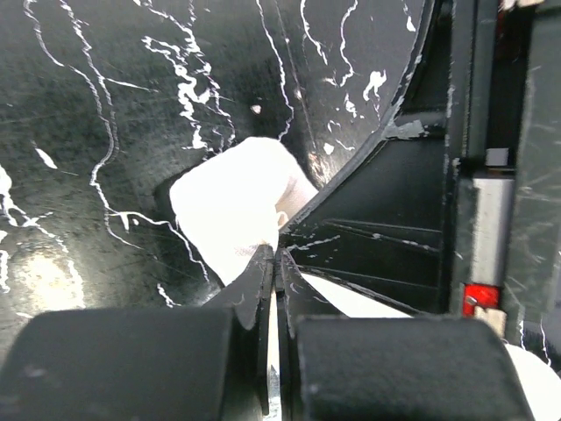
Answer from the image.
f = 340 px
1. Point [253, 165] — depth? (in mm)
Approximately 155 mm.
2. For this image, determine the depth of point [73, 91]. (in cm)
Approximately 15.2 cm.
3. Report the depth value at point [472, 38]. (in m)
Approximately 0.083 m.
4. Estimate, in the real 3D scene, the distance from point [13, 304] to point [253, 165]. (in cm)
Approximately 12.2 cm.
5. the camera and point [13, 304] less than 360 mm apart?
Yes.
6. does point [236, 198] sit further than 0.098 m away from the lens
Yes.
